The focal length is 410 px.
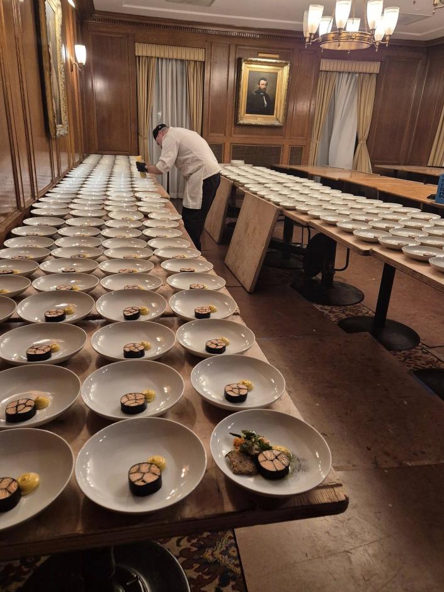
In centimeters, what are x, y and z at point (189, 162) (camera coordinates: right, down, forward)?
(-34, -141, 427)

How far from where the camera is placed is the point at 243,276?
4.10 metres

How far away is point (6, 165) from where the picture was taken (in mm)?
2233

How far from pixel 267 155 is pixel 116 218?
6733 millimetres

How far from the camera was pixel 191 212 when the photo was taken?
175 inches

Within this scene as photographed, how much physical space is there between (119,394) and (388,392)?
74.4 inches

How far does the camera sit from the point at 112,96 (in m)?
7.62

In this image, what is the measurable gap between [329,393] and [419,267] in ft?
2.92

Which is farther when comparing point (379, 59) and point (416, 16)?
point (379, 59)

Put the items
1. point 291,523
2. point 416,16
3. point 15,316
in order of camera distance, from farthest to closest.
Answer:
1. point 416,16
2. point 291,523
3. point 15,316

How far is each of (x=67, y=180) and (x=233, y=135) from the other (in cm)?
518

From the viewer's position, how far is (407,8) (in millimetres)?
6270

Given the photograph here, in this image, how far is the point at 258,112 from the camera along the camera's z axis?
8.17 m

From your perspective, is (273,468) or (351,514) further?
(351,514)

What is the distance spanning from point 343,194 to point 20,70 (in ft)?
9.25

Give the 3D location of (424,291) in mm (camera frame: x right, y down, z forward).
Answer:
(2028, -48, 4098)

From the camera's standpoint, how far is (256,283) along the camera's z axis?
4.06 m

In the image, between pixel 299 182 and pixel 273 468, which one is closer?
pixel 273 468

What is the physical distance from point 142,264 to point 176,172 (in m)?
7.10

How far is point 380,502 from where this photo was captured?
1692 millimetres

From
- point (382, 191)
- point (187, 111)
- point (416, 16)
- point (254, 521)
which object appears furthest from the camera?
point (187, 111)

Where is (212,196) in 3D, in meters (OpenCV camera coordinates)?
(-0.10, -1.09, 4.49)

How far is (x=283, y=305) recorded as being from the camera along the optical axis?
3.63 metres
